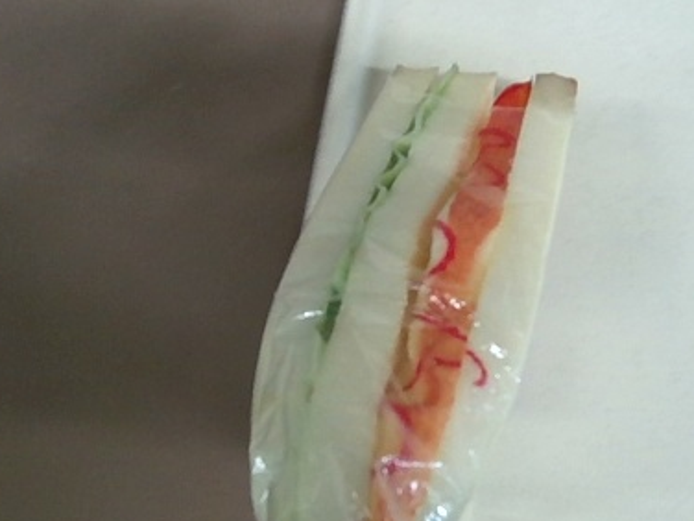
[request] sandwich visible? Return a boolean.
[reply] True
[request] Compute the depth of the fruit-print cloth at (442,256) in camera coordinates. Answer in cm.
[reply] This image doesn't seem to have a fruit-print cloth in it.
